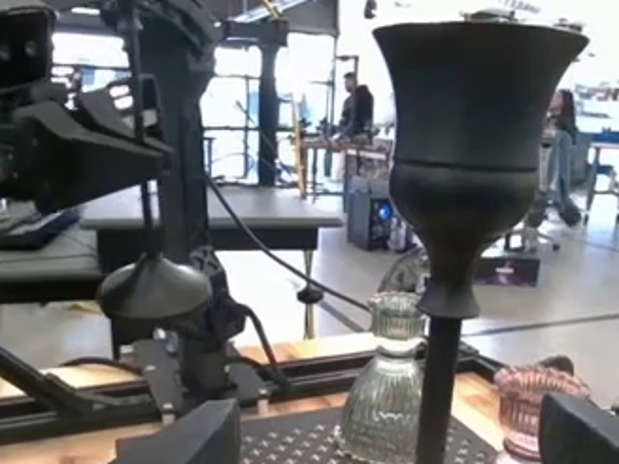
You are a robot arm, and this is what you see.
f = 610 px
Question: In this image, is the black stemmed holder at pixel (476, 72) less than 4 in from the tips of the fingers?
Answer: yes

